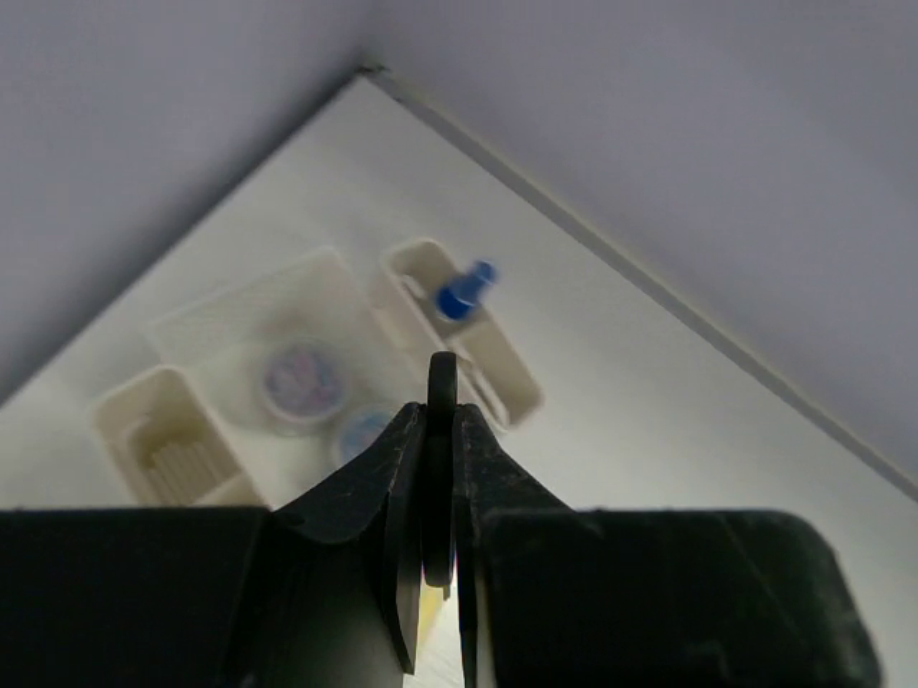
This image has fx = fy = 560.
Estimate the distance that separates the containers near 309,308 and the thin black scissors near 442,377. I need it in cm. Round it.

27 cm

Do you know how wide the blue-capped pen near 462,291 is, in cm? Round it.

2 cm

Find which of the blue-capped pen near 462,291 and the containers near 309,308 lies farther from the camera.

the containers

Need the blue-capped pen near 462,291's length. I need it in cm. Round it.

4 cm

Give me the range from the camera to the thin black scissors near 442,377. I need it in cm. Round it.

14 cm

